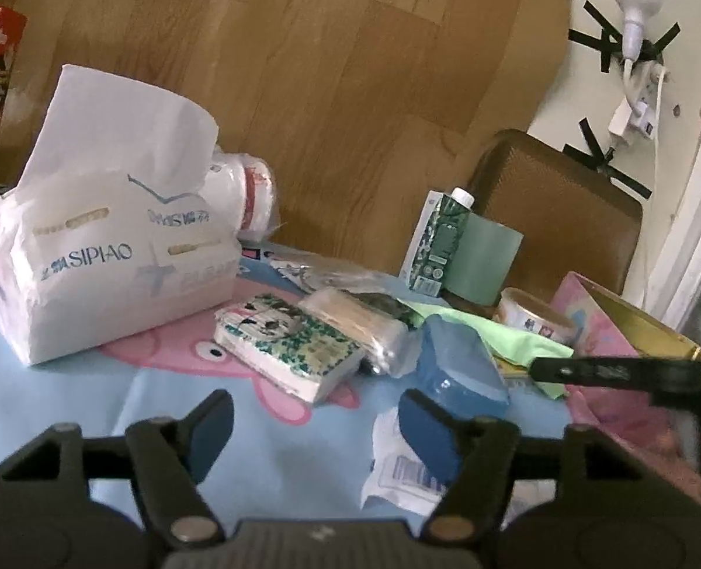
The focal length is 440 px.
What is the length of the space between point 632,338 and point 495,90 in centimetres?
42.6

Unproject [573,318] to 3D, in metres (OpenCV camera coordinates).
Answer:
(0.268, 0.039, 0.473)

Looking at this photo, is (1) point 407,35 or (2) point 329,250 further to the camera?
(2) point 329,250

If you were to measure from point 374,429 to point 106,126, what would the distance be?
0.678ft

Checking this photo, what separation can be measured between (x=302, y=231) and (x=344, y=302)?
23.6 cm

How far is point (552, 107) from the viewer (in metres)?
0.531

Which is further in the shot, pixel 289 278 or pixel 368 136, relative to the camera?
pixel 368 136

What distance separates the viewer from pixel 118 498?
126mm

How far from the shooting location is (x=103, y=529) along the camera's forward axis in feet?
0.164

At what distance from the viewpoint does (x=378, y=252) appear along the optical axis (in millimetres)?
558

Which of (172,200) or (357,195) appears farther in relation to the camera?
(357,195)

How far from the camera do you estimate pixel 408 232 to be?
1.833ft

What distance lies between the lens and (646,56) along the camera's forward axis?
1.546ft

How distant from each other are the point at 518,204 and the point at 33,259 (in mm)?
551

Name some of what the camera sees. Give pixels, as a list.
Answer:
- desk (37, 422)

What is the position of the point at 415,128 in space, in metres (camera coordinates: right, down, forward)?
(0.081, -0.191, 0.506)

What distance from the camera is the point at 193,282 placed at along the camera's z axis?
24.1 centimetres

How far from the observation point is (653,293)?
2.251ft
